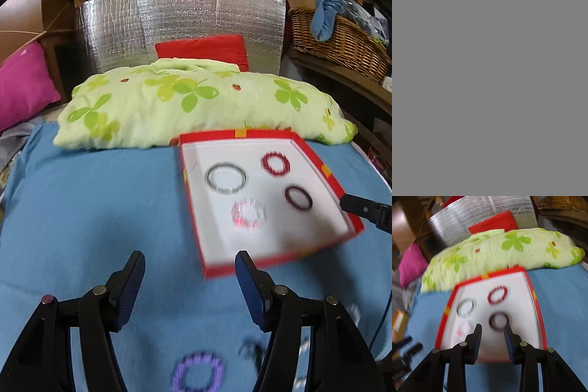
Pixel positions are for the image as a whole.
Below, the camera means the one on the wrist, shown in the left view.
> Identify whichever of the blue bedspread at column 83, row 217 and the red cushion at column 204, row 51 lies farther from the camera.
The red cushion.
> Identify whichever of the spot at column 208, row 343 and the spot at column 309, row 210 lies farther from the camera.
The spot at column 309, row 210.
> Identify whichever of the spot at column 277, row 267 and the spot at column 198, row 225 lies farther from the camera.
The spot at column 198, row 225.
